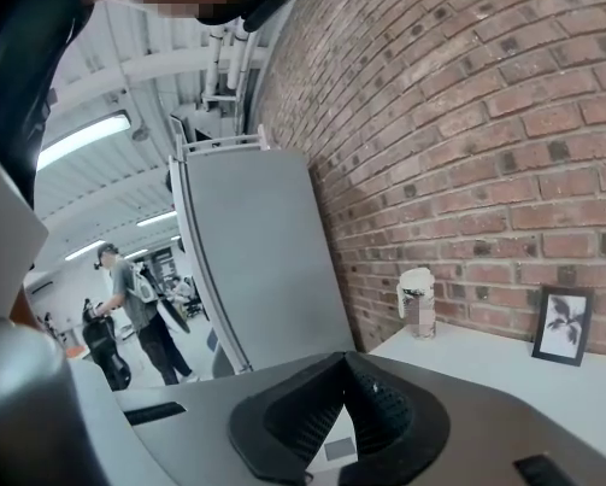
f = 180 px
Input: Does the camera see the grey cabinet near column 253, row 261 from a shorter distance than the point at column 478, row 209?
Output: No
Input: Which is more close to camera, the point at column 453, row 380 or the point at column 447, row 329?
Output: The point at column 453, row 380
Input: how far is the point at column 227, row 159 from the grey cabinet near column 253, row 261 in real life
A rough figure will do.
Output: Approximately 40 centimetres
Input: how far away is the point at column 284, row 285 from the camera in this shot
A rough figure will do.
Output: Approximately 72 centimetres
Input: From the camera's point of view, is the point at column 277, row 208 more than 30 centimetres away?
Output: Yes
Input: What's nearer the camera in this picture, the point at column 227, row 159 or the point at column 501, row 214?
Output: The point at column 501, row 214
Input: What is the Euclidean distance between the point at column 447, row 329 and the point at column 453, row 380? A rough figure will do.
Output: Approximately 48 centimetres
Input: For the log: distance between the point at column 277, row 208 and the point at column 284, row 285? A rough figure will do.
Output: Approximately 31 centimetres
